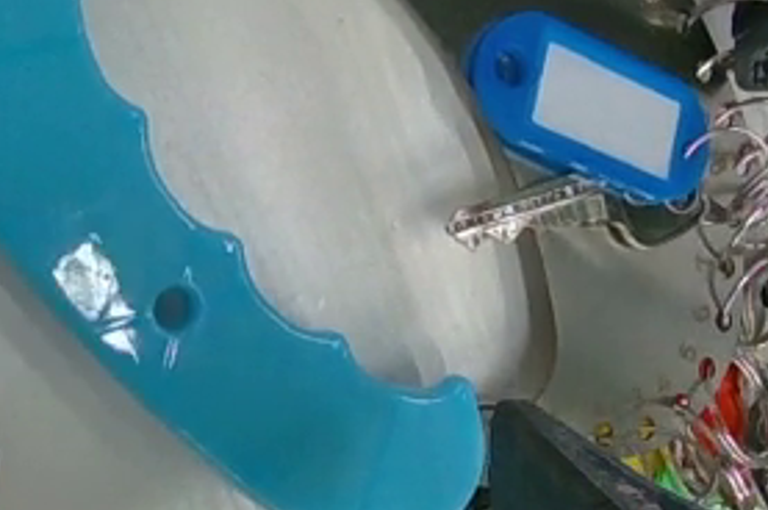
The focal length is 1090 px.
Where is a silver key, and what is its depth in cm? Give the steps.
Pixel: (561, 203)
Opposite edges: (446, 225), (605, 197)
Apparent span = sqrt((605 - 446)**2 + (225 - 197)**2) = 161 px
Physical span ~ 2.8 cm
Distance from the camera = focal length * physical span / apparent span = 1090 * 2.8 / 161 = 19.0 cm
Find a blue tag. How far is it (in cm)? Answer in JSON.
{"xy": [575, 106], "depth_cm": 17.6}
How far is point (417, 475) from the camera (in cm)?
16.7
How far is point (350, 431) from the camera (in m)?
0.162
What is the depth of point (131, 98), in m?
0.157
